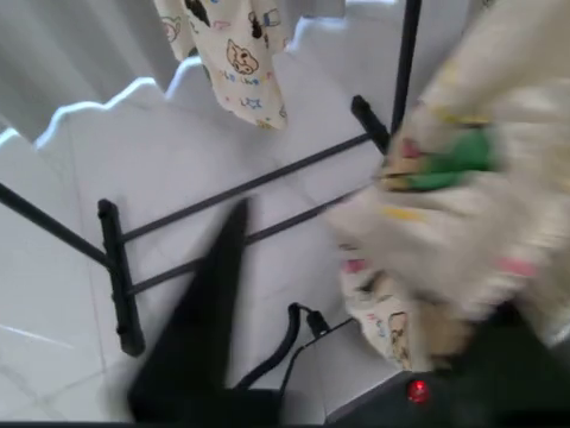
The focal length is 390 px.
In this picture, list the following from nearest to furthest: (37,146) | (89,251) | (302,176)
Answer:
(89,251), (302,176), (37,146)

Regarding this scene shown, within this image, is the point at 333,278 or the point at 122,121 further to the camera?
the point at 122,121

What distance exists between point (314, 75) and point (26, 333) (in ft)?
3.146

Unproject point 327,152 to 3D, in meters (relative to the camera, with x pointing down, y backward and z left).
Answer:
(-0.153, -0.965, -0.106)

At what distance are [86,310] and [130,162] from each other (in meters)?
0.399

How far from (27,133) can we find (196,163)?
20.64 inches

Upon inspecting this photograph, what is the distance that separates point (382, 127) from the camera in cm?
94.7

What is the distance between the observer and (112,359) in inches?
31.82

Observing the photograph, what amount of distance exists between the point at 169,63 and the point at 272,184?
519 millimetres

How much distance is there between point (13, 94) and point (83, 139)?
7.88 inches

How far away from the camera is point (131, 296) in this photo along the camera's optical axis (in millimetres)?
852

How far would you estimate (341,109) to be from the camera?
1.031 metres

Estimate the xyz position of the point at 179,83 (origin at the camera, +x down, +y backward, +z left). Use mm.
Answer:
(-389, -1163, 312)

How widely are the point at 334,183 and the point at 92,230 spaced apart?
23.90 inches

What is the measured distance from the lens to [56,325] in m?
0.861

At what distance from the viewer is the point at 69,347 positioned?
0.833 metres

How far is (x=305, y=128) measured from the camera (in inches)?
40.06

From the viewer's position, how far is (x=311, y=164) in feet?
3.155

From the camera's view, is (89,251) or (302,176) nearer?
(89,251)

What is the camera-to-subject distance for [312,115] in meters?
1.034

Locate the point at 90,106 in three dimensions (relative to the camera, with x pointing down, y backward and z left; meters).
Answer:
(-0.322, -1.169, 0.580)

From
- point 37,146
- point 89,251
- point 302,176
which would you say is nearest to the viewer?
point 89,251
